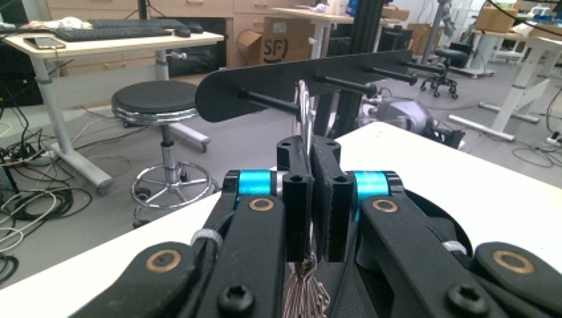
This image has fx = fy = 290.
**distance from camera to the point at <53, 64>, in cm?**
128.4 cm

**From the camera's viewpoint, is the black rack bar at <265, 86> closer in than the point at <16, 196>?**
yes

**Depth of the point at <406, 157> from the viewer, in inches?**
19.7 in

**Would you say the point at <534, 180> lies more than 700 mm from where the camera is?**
no

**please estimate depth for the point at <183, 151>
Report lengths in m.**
1.650 m

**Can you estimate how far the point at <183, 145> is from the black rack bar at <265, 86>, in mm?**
1666 mm

